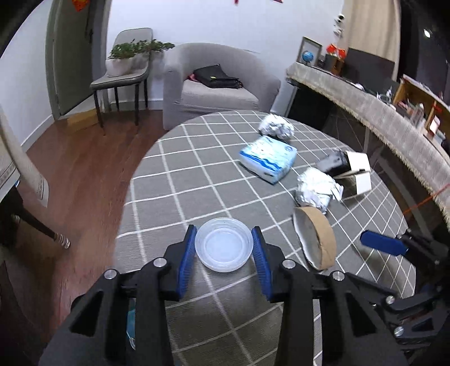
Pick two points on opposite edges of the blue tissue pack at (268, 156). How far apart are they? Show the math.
Physical size ≈ 6.0 cm
Opposite edges: (249, 144), (289, 170)
Size in pixels = √((289 - 249)² + (170 - 144)²) = 48 px
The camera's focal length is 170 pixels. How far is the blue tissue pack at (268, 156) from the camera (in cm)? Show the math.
Depth = focal length × physical size / size in pixels = 170 × 6.0 / 48 = 21.2 cm
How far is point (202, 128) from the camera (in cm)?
25.8
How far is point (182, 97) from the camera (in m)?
0.873
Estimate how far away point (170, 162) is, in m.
0.194
